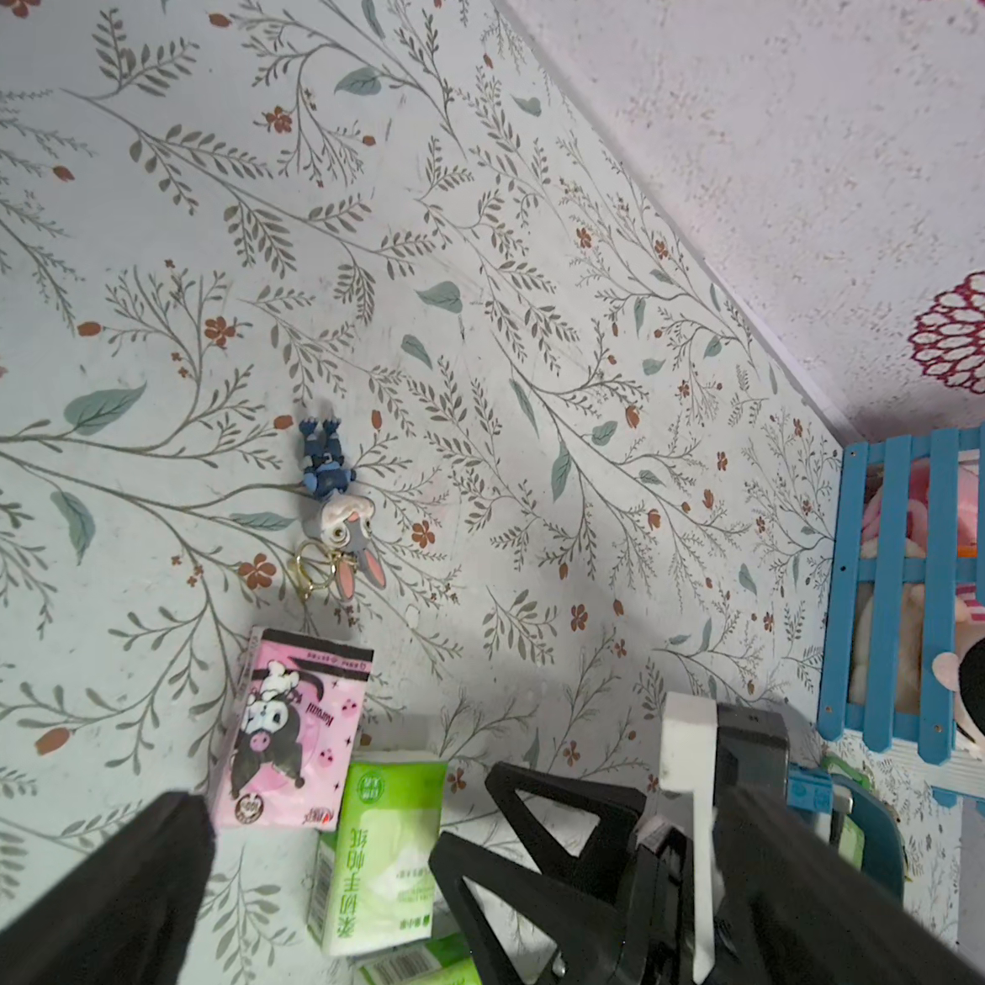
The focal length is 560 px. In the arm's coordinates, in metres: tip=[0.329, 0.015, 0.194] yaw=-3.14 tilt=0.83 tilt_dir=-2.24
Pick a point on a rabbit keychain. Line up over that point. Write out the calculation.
Rabbit keychain: at (336, 508)
Going straight down, the gripper lands at: (249, 683)
Offset right in the image: about 0.033 m
Offset up in the image: about 0.071 m
Image right, in the arm's axes = (cos(yaw), sin(yaw)) = (cos(-3.14), sin(-3.14)) = (-1.000, -0.002)
Image up, in the arm's axes = (-sin(yaw), cos(yaw)) = (0.002, -1.000)
Move = offset right * image right + offset up * image up = 0.033 * (-1.000, -0.002) + 0.071 * (0.002, -1.000) = (-0.033, -0.071) m
Target = tip + move = (0.329, 0.015) + (-0.033, -0.071) = (0.296, -0.056) m
Distance to move = sqrt((-0.033)^2 + (-0.071)^2) = 0.078 m
Lined up before the move (within 0.02 m)? 0.078 >= 0.02, so no
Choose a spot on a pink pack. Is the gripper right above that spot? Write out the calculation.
Pink pack: at (295, 726)
Going straight down, the gripper lands at: (249, 683)
Offset right in the image: about 0.019 m
Offset up in the image: about -0.018 m
Image right, in the arm's axes = (cos(yaw), sin(yaw)) = (cos(-3.14), sin(-3.14)) = (-1.000, -0.002)
Image up, in the arm's axes = (-sin(yaw), cos(yaw)) = (0.002, -1.000)
Move = offset right * image right + offset up * image up = 0.019 * (-1.000, -0.002) + (-0.018) * (0.002, -1.000) = (-0.019, 0.018) m
Target = tip + move = (0.329, 0.015) + (-0.019, 0.018) = (0.310, 0.033) m
Distance to move = sqrt((-0.019)^2 + 0.018^2) = 0.026 m
Lined up (within 0.02 m)? 0.026 >= 0.02, so no
